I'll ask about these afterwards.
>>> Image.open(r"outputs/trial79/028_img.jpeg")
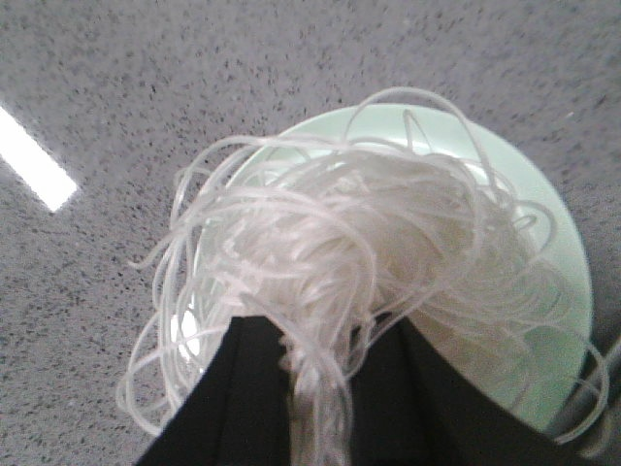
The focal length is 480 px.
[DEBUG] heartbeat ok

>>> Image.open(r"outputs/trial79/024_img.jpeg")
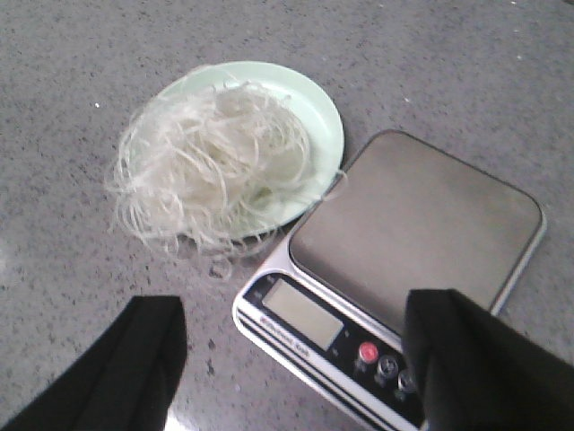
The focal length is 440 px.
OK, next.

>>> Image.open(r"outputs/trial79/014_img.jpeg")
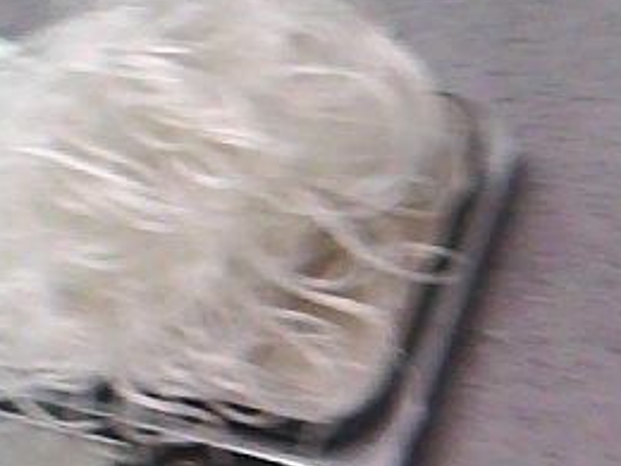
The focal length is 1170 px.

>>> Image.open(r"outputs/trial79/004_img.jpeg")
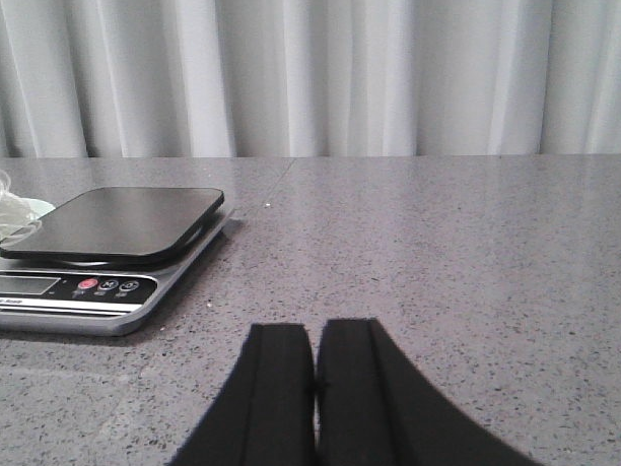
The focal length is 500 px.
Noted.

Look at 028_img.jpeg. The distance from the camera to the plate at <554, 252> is two hundred nineteen millimetres.
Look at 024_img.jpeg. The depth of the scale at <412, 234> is three hundred nineteen millimetres.
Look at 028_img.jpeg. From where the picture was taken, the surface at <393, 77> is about two hundred sixty-four millimetres away.
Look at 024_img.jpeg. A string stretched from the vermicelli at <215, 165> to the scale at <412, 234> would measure one hundred fifty-one millimetres.
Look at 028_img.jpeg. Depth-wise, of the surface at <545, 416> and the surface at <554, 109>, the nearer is the surface at <545, 416>.
